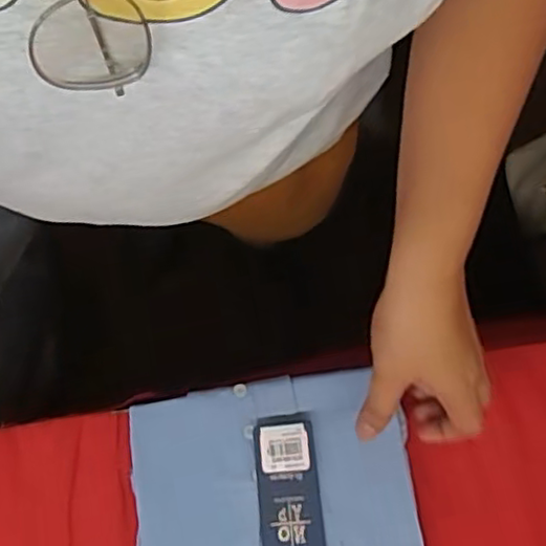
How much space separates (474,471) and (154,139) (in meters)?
0.394

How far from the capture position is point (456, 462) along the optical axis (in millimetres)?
575

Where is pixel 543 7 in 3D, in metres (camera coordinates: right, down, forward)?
(0.152, -0.152, 0.390)

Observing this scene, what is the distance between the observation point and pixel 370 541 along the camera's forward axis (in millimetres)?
535

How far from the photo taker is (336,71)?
288 mm

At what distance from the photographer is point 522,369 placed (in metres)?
0.592

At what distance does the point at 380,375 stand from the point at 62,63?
31.0 cm

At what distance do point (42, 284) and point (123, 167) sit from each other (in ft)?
3.004

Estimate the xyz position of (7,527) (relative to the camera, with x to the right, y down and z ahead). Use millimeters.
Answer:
(-217, 204, 552)

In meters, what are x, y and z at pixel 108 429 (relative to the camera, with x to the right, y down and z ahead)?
(-0.138, 0.127, 0.565)

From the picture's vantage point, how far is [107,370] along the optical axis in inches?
49.71

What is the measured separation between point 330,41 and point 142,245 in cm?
117.0

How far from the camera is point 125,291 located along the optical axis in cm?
134.8

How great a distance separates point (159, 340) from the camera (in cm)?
136.5

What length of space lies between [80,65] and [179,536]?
0.378 metres

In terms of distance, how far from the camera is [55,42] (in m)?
0.252

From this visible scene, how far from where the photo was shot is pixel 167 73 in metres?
0.272
